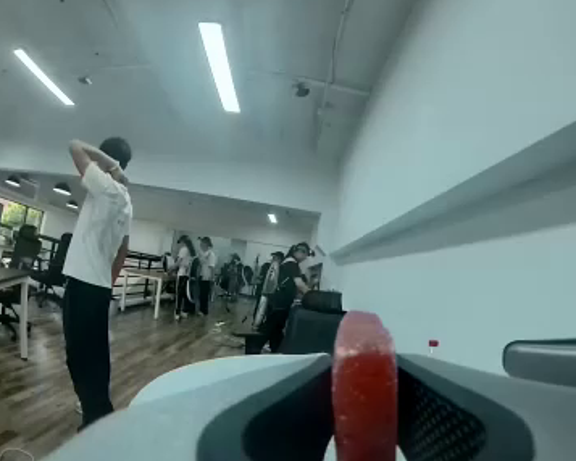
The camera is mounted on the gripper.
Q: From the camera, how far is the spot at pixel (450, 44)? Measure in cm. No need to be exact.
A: 76 centimetres
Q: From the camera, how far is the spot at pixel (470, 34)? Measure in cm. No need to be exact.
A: 62 centimetres
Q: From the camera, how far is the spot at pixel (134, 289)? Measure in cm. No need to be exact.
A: 468 centimetres
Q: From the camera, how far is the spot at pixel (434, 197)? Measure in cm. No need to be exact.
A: 79 centimetres
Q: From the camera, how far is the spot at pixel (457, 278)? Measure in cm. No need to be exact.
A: 78 centimetres
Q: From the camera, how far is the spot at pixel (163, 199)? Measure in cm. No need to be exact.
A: 529 centimetres
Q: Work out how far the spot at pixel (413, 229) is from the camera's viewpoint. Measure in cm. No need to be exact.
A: 124 centimetres
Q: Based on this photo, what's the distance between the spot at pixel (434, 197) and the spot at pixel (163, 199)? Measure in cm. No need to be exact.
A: 558 centimetres
